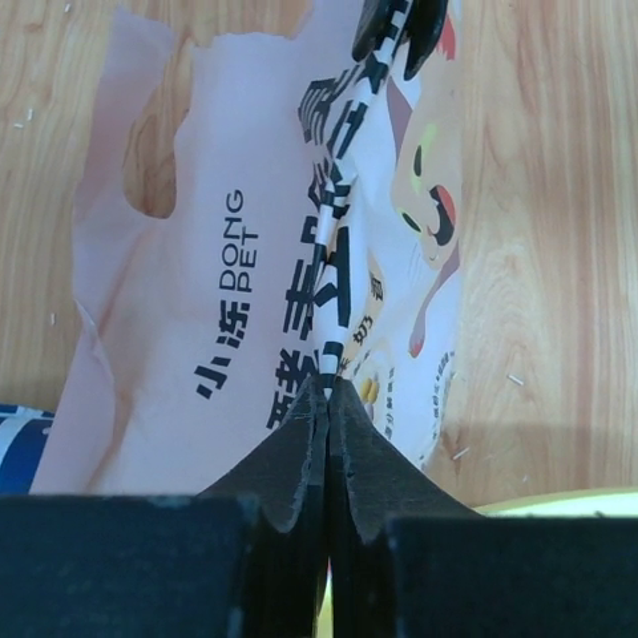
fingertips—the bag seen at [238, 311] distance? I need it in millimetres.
About 39 mm.
